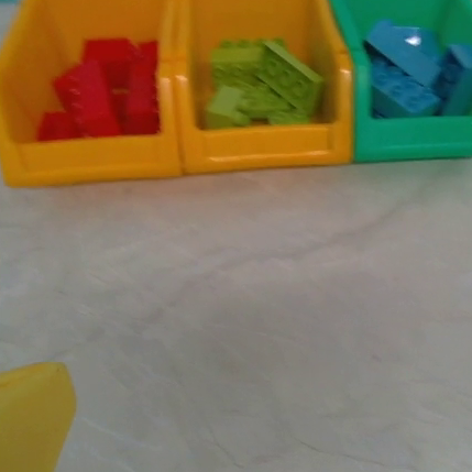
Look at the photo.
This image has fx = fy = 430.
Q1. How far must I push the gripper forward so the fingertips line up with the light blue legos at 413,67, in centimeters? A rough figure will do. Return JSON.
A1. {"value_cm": 29}

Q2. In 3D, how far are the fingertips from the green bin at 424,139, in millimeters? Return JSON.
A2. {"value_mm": 261}

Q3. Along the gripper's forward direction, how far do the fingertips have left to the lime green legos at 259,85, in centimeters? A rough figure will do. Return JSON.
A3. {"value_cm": 32}

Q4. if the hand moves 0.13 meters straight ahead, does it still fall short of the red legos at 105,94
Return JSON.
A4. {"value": true}

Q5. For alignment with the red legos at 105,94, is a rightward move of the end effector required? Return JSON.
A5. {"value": false}

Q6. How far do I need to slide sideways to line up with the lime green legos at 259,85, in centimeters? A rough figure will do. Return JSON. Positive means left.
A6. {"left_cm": 2}

